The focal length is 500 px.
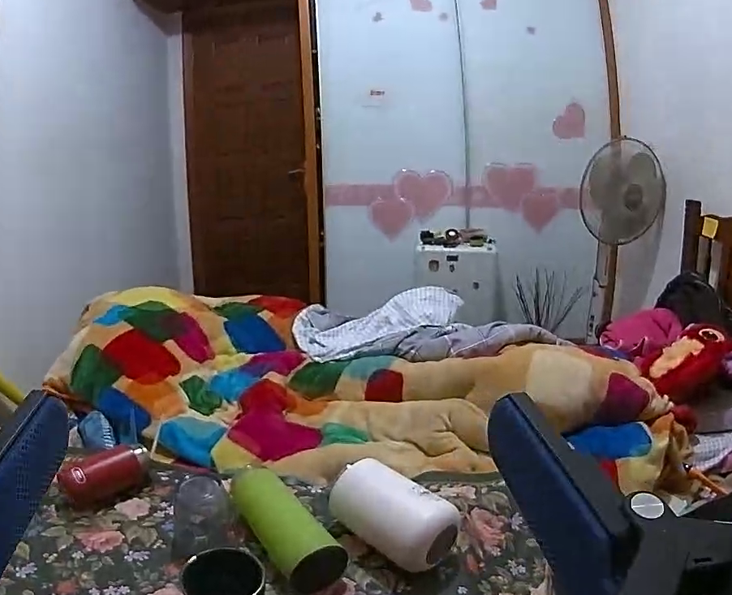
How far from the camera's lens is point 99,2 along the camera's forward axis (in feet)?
6.28

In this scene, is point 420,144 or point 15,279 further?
point 420,144

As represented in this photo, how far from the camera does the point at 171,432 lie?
2.750ft

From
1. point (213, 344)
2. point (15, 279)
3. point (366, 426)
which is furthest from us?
point (15, 279)

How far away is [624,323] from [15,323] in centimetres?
213.6

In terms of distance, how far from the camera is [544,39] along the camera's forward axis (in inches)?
81.70

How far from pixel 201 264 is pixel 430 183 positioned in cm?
161.6

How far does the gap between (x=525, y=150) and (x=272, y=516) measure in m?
2.14

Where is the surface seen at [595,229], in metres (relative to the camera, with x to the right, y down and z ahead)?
(0.914, -0.246, 1.825)

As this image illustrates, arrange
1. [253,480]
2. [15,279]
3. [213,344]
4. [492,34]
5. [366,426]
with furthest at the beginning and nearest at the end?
[492,34] > [15,279] > [213,344] > [366,426] > [253,480]

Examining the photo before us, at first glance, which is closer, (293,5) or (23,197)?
(23,197)

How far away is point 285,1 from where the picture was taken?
2646mm

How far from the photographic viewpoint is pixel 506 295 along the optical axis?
237.0 cm

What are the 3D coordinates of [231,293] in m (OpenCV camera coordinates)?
(-0.859, -0.022, 3.146)

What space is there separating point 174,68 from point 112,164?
967 millimetres

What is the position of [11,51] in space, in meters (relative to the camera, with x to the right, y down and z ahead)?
(-1.295, -0.921, 1.364)

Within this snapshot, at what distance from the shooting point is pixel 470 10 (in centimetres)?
207.0

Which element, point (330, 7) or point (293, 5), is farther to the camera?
point (293, 5)

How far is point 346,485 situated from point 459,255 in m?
1.61

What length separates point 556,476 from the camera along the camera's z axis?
97 millimetres

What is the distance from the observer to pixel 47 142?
1.69m

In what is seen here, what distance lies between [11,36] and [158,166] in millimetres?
1411

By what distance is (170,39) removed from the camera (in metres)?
2.74
